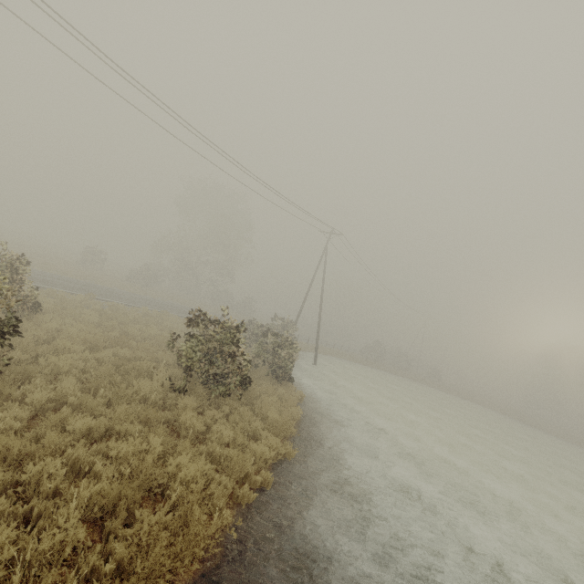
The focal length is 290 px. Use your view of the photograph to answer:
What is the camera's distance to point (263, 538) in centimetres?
497

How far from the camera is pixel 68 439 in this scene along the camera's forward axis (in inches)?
193

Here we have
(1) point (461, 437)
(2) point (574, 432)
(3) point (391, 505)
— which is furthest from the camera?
(2) point (574, 432)

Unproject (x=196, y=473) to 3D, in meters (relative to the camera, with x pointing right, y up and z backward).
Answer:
(-1.69, -3.22, -5.18)

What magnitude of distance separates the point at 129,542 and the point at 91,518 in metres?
1.06

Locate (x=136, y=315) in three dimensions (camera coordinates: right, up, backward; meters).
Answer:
(-8.84, -1.32, -16.59)

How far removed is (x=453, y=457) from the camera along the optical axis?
1395 centimetres

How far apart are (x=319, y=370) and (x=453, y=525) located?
16178mm

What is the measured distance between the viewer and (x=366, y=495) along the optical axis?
7.57 meters

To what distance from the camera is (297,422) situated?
10781 mm

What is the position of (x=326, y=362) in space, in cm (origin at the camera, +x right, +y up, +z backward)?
(351, -726, -2998)

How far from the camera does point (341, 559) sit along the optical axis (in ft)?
17.0

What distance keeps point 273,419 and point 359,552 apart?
172 inches

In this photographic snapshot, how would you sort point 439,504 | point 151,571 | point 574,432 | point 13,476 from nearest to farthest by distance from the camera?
point 151,571
point 13,476
point 439,504
point 574,432

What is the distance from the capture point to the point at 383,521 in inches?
266

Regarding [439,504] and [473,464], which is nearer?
[439,504]

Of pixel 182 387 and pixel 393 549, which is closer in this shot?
pixel 393 549

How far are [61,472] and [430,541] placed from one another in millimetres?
7639

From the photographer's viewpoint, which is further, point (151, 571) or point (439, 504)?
point (439, 504)

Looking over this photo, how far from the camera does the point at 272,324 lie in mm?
24406

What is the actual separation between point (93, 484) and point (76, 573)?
1111 millimetres
